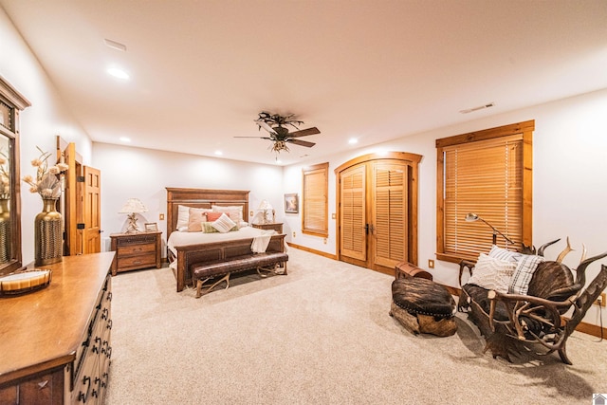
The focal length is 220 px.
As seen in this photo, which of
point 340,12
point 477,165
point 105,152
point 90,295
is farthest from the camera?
point 105,152

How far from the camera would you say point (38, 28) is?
1552mm

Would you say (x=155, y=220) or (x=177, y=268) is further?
(x=155, y=220)

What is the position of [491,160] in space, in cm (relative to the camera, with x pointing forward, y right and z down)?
(309, 262, -58)

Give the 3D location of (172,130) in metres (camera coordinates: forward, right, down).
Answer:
(3.74, -2.21, -1.21)

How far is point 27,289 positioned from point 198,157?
16.3 feet

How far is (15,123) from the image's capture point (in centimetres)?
144

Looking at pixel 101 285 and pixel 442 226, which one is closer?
pixel 101 285

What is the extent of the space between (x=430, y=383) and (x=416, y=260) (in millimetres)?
2411

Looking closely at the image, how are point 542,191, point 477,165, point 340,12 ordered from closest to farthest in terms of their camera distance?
point 340,12 → point 542,191 → point 477,165

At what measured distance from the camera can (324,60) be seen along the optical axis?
1906mm

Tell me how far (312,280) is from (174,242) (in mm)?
2506

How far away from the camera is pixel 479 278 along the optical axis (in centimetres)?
257

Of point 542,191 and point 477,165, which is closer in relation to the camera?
point 542,191

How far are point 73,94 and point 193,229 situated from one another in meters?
2.97

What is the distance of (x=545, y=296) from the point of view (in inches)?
76.0

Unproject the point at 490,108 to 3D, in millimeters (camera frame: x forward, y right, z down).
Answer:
(2855, 2410, -1208)

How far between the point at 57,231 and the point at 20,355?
53.4 inches

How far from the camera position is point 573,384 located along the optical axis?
5.76 ft

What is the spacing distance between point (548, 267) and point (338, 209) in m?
3.59

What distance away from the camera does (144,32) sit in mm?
1596

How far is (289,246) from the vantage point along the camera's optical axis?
689 cm

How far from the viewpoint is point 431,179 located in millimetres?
3754
